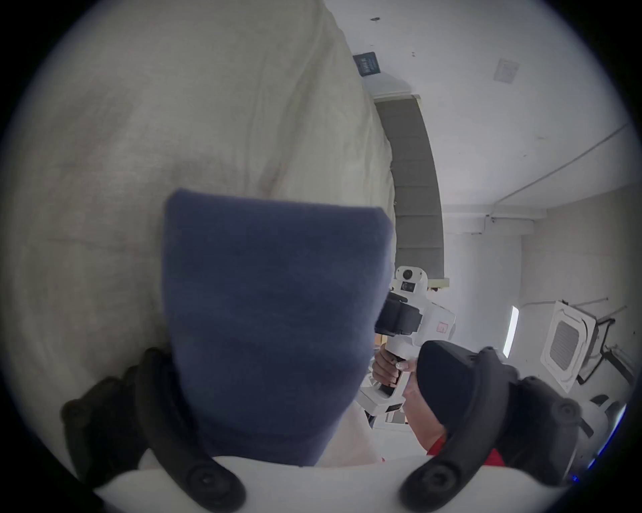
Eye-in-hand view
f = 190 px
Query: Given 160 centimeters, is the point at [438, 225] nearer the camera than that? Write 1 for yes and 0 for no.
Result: 1
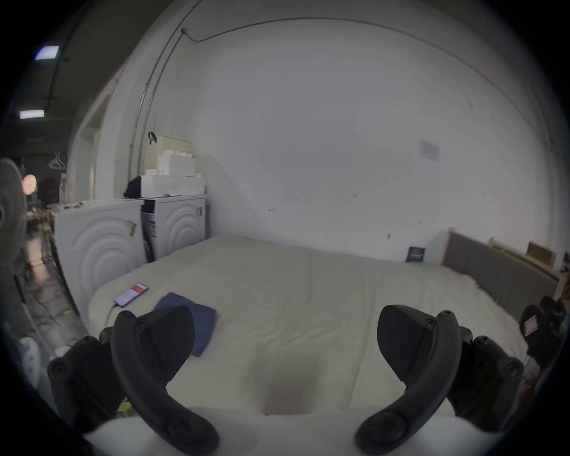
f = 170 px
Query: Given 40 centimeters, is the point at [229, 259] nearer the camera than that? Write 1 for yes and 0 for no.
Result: 0
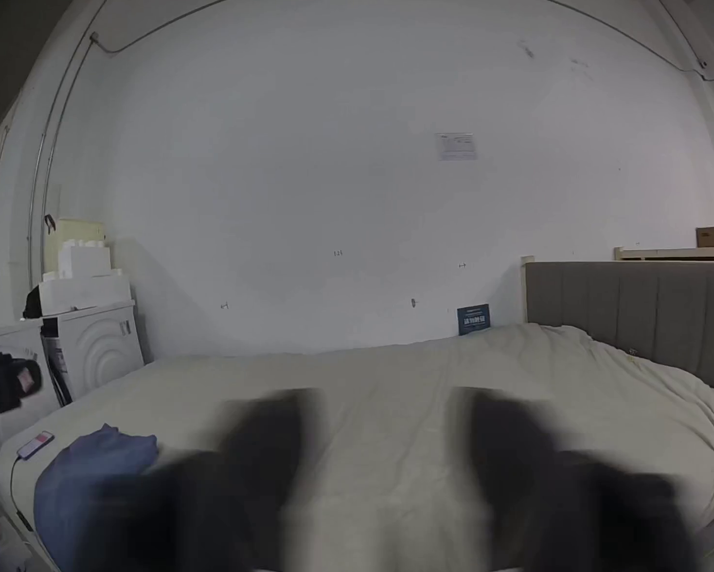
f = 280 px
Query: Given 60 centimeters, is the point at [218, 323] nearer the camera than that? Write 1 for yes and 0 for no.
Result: 0
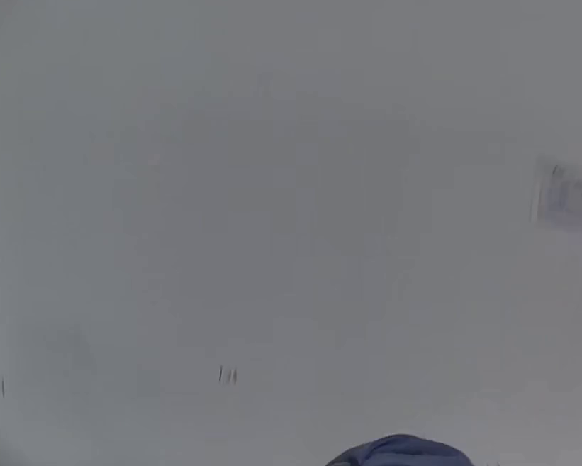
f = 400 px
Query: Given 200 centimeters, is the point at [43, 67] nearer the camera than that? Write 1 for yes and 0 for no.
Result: 1
